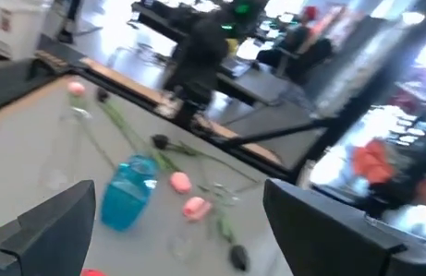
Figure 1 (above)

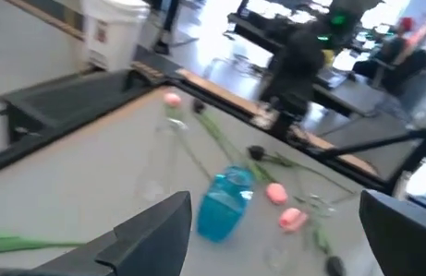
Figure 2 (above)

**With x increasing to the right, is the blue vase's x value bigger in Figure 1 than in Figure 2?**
no

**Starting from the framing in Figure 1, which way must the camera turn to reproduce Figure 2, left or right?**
left

